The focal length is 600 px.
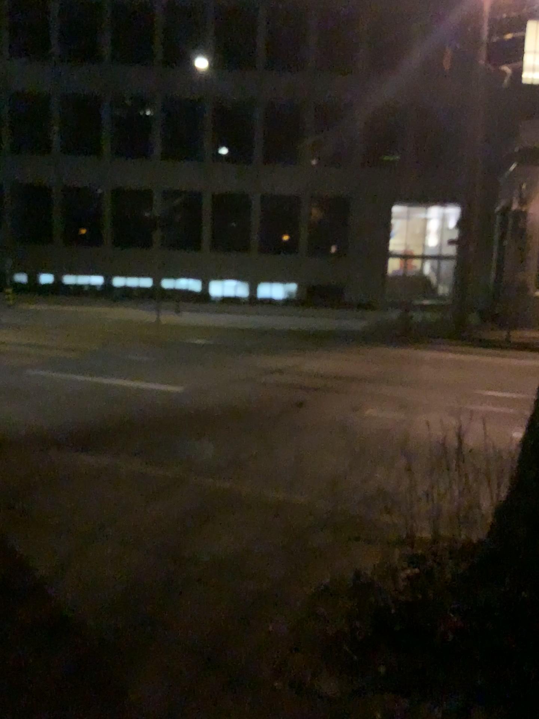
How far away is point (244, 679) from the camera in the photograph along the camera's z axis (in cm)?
217

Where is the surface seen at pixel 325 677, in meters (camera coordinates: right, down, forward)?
(0.20, 1.16, 2.15)

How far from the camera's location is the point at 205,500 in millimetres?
4129

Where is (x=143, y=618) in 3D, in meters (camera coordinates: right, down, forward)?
(-0.52, 1.12, 2.54)

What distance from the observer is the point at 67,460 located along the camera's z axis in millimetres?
4938

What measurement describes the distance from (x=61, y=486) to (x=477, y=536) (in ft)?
9.37

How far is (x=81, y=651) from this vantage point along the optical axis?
2.33 metres

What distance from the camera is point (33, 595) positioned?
2684 millimetres

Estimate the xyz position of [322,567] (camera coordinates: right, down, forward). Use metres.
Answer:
(0.27, 1.08, 3.03)

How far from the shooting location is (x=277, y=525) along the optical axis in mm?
3689

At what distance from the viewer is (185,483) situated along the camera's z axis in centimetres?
451

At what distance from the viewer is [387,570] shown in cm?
281

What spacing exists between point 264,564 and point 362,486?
1.81m

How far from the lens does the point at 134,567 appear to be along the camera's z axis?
2988 mm
